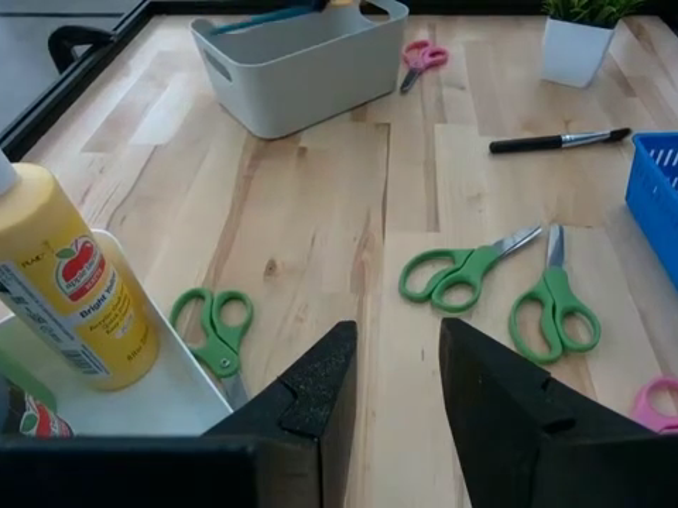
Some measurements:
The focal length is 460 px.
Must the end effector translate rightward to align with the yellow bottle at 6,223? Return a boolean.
false

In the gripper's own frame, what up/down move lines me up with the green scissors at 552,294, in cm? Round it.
Shift 7 centimeters down.

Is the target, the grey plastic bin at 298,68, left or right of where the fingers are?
I'd say left.

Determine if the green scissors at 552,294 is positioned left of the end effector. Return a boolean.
false

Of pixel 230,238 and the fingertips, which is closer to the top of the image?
Pixel 230,238 is nearer the top of the image than the fingertips.

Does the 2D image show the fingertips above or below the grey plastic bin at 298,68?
In the 2D image, the fingertips are below the grey plastic bin at 298,68.

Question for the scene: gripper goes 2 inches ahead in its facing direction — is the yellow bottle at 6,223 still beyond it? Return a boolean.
true

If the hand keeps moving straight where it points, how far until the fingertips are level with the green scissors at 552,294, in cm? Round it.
The green scissors at 552,294: 19 centimeters.

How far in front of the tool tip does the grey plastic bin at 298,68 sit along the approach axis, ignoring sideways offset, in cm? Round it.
About 34 centimeters along the axis.

